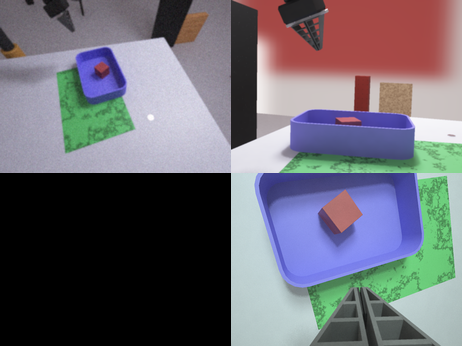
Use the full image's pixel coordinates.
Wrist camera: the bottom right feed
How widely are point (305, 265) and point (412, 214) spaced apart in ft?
0.746

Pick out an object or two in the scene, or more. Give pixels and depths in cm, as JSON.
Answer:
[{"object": "bin", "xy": [358, 244], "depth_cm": 31.2}, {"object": "cube", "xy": [340, 213], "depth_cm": 24.4}]

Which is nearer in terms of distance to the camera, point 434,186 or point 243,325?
point 243,325

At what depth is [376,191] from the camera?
0.312 metres

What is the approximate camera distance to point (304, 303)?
293mm

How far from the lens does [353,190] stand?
0.297 metres

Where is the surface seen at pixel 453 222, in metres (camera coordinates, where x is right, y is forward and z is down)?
(0.272, 0.392, -0.095)

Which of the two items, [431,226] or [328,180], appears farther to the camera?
[431,226]

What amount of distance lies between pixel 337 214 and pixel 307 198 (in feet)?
0.239

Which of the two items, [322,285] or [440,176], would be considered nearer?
[322,285]

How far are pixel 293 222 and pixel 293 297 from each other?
13.9 cm

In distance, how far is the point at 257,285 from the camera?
26.4 cm

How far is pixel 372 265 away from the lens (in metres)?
0.263

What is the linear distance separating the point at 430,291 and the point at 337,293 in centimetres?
24.6

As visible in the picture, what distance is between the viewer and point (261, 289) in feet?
0.874

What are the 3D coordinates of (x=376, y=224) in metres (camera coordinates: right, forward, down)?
(0.061, 0.320, -0.072)

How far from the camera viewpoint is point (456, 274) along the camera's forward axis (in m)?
0.416

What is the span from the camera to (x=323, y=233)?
287 millimetres
